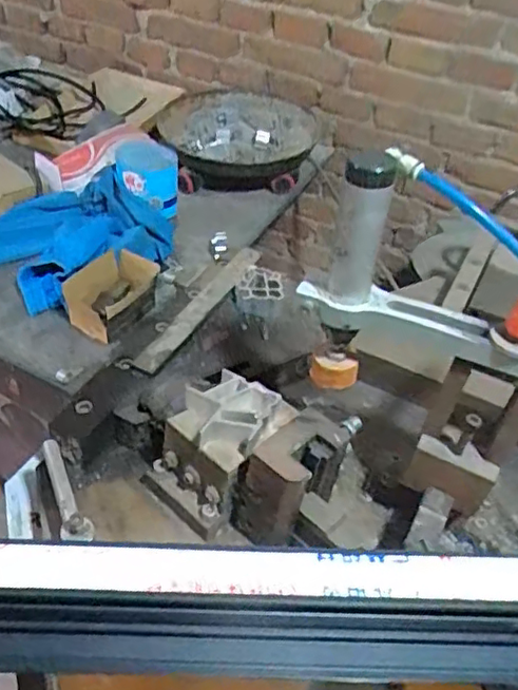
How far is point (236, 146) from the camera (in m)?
1.351
